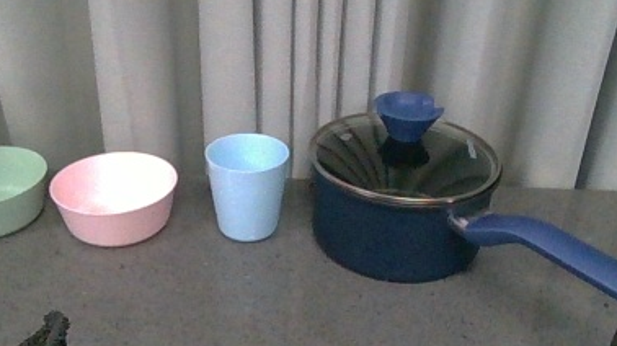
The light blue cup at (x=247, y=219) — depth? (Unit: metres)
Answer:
0.583m
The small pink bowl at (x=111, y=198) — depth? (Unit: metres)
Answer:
0.651m
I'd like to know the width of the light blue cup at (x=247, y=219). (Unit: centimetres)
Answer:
6.3cm
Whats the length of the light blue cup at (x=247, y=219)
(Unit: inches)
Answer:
4.1in
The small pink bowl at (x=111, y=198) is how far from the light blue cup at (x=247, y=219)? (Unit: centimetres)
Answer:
15.6cm
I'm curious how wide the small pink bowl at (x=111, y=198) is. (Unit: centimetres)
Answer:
11.3cm
